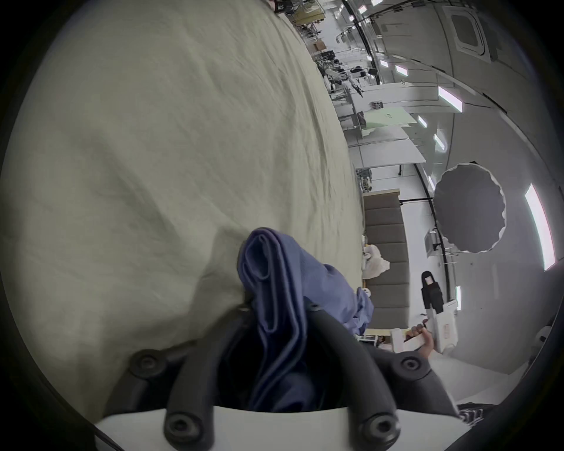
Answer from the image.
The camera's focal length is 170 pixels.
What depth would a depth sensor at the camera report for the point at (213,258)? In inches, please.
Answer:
3.5 inches
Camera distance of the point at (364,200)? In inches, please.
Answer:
53.4 inches
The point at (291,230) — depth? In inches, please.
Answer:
7.1 inches
